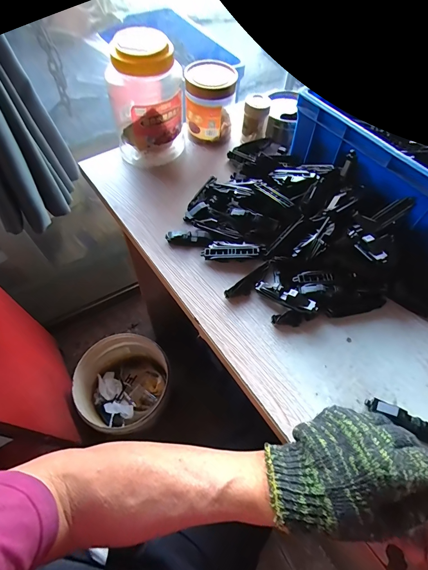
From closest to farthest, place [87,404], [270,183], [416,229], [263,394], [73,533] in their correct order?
[73,533], [263,394], [416,229], [270,183], [87,404]

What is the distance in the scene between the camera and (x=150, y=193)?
1.750 feet

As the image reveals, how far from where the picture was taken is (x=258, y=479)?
278mm

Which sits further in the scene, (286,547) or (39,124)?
(286,547)

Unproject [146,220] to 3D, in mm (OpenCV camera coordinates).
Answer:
(-105, -100, 485)

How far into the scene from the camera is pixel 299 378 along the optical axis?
0.36 metres

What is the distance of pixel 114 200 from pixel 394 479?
19.52 inches

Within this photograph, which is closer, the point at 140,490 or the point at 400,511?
the point at 400,511

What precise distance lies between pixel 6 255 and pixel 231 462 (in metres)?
1.06

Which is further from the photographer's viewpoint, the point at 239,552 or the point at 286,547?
the point at 286,547

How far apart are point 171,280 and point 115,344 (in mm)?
597

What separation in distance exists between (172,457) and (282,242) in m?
0.29

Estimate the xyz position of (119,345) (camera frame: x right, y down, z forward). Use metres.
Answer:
(-0.290, 0.186, 0.955)

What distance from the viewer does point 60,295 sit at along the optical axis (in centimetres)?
133.8

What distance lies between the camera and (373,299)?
0.40 m

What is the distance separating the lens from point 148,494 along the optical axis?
28.2 centimetres

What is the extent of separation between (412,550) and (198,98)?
62.4 centimetres

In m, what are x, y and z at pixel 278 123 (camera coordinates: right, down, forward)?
(0.122, -0.306, 0.594)

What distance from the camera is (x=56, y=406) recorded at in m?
0.83

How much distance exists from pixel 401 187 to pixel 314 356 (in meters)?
0.24

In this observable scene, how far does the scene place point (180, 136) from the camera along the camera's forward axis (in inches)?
22.20

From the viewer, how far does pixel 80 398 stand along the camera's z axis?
83.6 cm

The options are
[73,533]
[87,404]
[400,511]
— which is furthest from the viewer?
[87,404]
